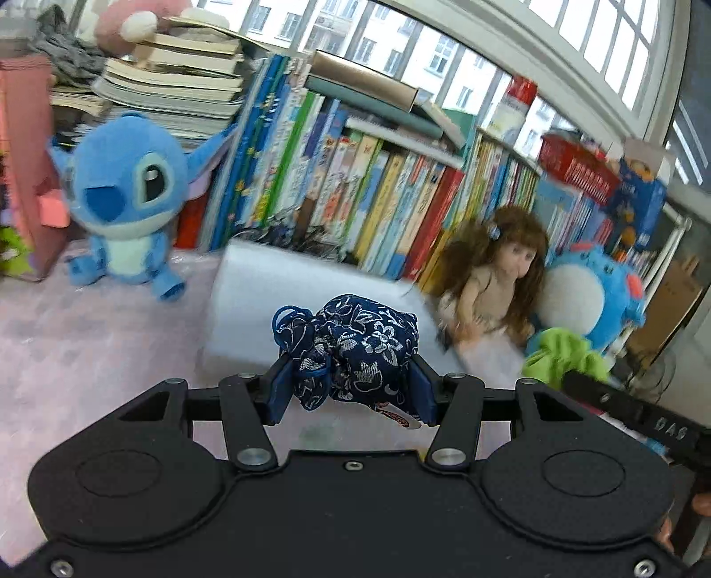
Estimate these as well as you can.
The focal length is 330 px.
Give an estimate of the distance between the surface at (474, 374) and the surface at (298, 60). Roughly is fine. 48 centimetres.
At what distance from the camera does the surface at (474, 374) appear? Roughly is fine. 43 centimetres.
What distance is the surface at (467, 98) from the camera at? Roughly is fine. 70 centimetres.
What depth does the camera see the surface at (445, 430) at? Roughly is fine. 7 centimetres.
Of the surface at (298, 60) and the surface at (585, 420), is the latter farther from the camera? No.
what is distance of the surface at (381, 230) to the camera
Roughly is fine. 55 centimetres.
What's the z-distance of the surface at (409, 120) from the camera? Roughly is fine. 45 centimetres.
